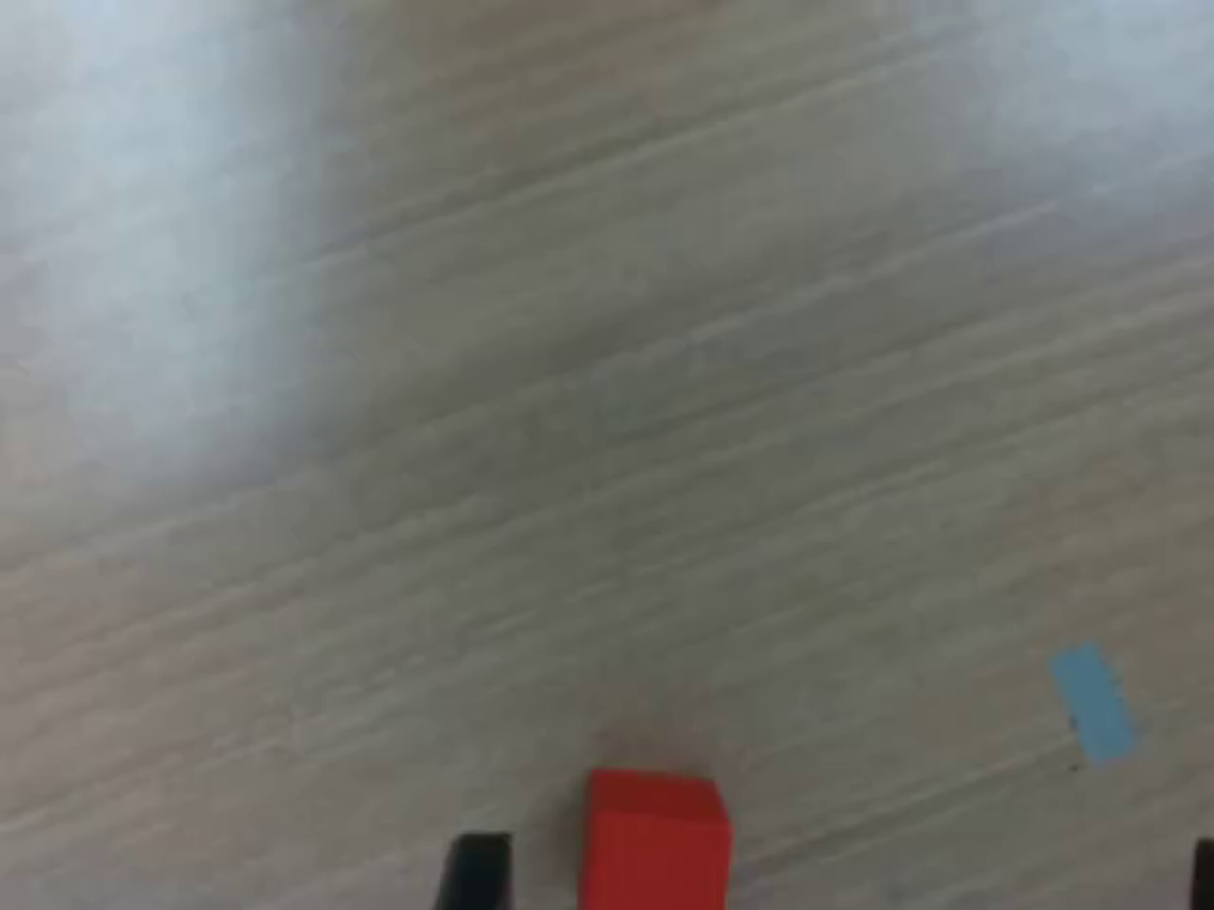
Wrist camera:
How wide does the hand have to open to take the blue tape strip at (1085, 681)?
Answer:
1.1 cm
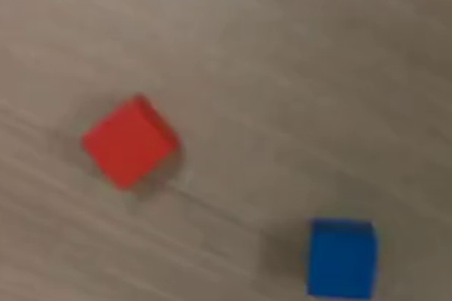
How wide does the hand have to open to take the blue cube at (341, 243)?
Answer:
2.5 cm
